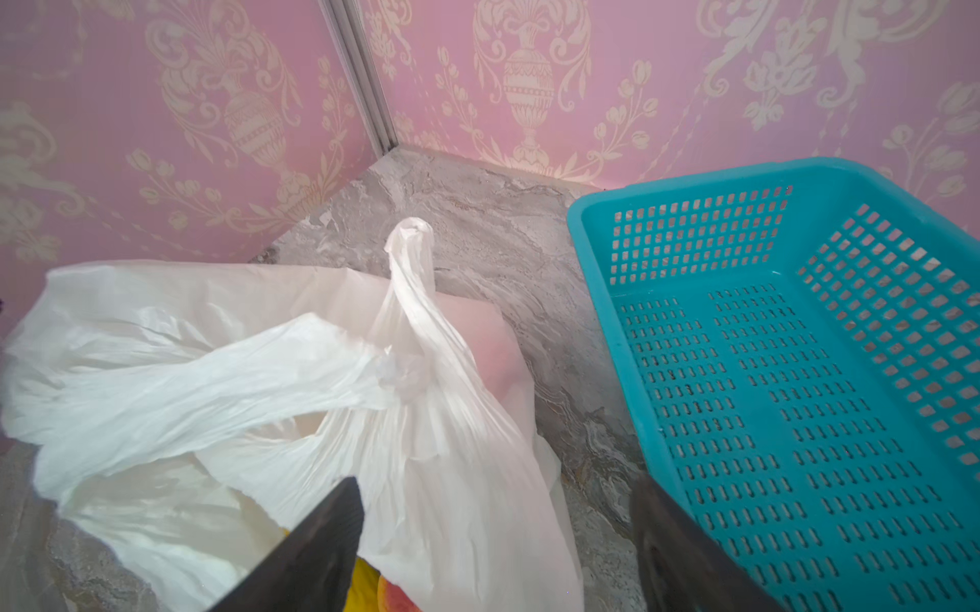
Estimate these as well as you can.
Question: Ignoring left-right and up-down, how far ahead of the fingers along the tool axis is the basket at <689, 183>? Report lengths in m. Answer in JSON.
Answer: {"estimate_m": 0.275}

Question: sideways offset the basket at <689, 183> vs gripper
Report lengths in m. Answer in JSON. Count right as positive.
Answer: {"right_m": 0.186}

